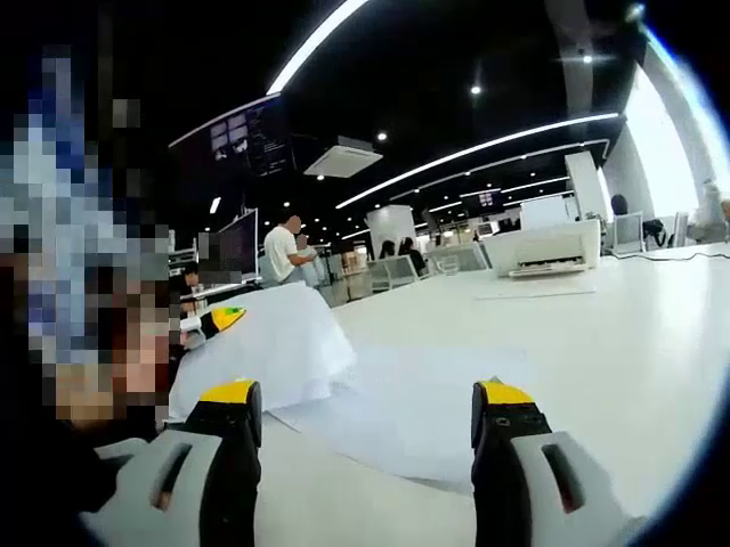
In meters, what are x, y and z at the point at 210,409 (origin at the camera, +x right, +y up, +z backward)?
(-0.061, -0.052, -0.070)

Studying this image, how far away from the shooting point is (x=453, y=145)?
3.563m

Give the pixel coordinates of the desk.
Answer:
[616,329]

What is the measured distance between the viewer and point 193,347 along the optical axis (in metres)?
0.245

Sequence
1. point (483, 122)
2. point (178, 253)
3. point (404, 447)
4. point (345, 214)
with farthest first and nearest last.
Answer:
point (345, 214) → point (178, 253) → point (483, 122) → point (404, 447)

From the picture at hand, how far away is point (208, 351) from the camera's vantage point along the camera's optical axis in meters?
0.243

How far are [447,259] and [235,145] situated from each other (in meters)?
1.066

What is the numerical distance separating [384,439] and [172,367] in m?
0.281

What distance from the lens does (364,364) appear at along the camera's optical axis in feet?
0.972

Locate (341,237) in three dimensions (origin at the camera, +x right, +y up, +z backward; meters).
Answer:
(-0.545, 0.914, -5.430)

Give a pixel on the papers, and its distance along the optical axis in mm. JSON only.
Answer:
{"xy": [388, 410], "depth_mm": 181}

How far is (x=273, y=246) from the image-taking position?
2283mm

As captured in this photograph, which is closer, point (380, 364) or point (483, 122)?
point (380, 364)

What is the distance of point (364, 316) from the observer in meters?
0.597

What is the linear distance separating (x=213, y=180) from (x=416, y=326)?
89.7 cm

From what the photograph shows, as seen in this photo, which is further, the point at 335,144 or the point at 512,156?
the point at 512,156

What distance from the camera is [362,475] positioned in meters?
0.108

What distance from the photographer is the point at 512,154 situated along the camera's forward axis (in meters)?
3.886

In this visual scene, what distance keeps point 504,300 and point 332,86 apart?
2688mm
